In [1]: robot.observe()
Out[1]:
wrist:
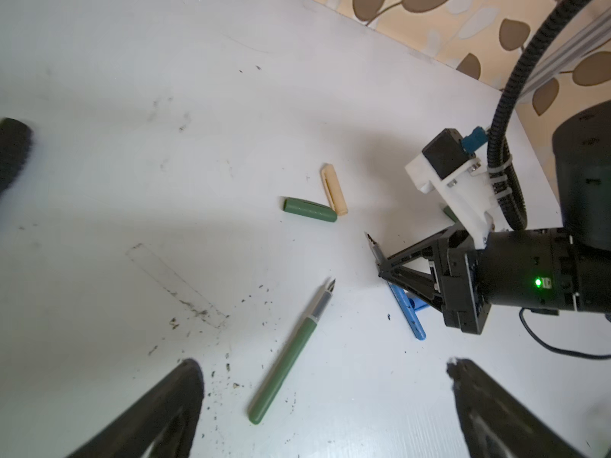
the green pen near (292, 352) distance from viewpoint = 21.1 centimetres.
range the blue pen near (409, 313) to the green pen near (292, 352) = 13.9 centimetres.
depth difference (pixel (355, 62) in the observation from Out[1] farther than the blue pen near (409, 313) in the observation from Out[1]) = 13.1 centimetres.
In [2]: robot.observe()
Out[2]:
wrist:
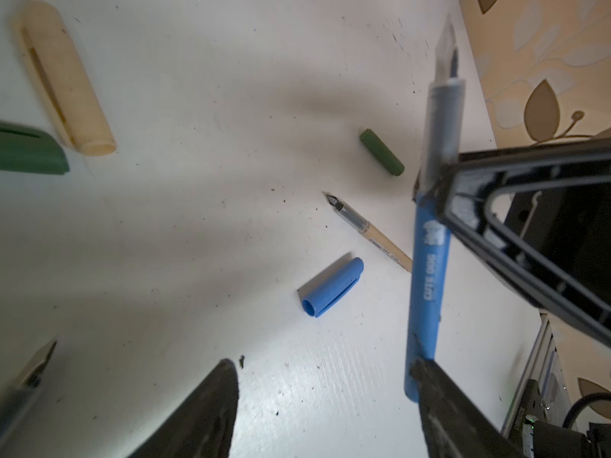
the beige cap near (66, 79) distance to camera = 11.6 centimetres.
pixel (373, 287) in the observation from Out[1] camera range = 27.3 centimetres.
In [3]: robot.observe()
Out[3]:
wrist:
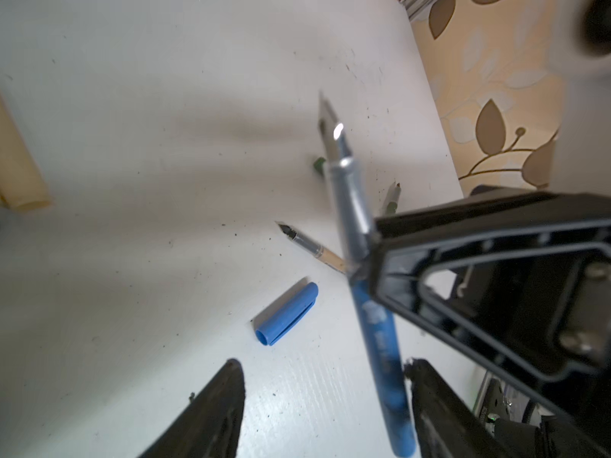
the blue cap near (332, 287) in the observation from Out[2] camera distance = 17.6 centimetres.
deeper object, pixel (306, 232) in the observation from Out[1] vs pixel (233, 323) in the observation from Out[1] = Pixel (306, 232) in the observation from Out[1].
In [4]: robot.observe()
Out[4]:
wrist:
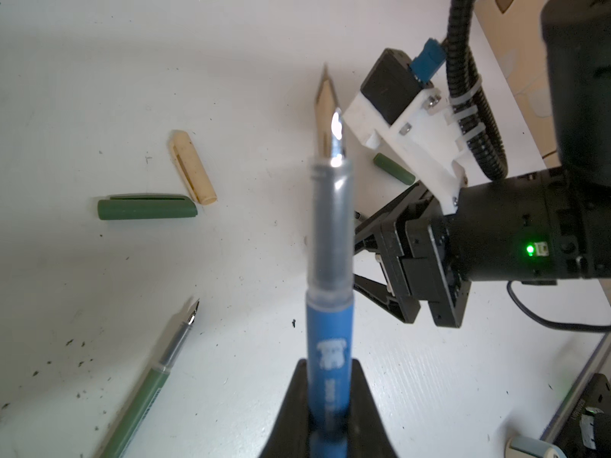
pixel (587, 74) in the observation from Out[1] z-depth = 55.7 centimetres.
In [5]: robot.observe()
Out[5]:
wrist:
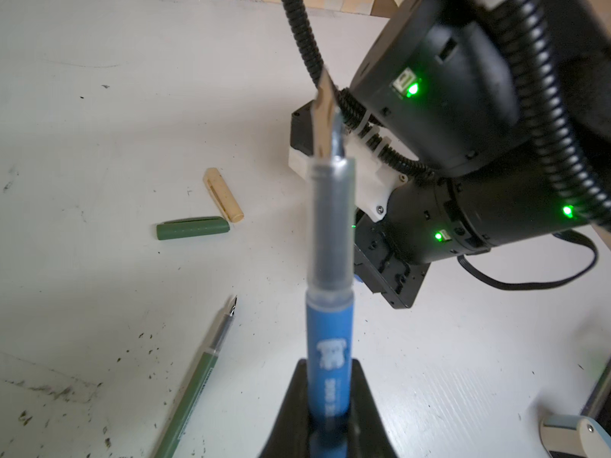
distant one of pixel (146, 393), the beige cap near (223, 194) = The beige cap near (223, 194).
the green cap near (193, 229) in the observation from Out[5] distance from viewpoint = 24.0 centimetres.
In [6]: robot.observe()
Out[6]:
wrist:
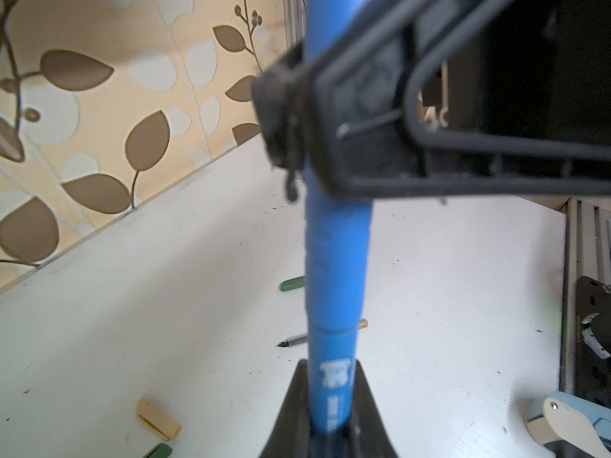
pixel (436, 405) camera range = 28.5 centimetres.
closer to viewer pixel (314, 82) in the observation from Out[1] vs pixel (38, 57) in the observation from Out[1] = Pixel (38, 57) in the observation from Out[1].
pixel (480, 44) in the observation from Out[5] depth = 7.9 centimetres.
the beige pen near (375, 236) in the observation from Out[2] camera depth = 21.5 centimetres.
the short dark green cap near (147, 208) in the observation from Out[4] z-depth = 19.2 centimetres.
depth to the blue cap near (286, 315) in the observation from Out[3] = 18.7 centimetres.
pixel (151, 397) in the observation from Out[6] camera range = 31.7 centimetres.
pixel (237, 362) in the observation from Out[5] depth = 21.5 centimetres.
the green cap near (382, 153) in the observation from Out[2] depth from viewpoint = 23.9 centimetres.
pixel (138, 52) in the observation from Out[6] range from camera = 45.7 centimetres.
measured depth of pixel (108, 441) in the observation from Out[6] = 29.4 centimetres.
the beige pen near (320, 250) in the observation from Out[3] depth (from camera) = 22.5 centimetres.
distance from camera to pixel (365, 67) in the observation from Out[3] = 37.0 centimetres.
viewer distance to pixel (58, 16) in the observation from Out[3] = 15.2 centimetres.
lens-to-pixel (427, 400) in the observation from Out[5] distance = 23.9 centimetres.
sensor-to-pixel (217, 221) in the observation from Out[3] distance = 18.1 centimetres.
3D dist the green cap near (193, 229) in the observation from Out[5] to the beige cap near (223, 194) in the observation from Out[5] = 4.4 centimetres.
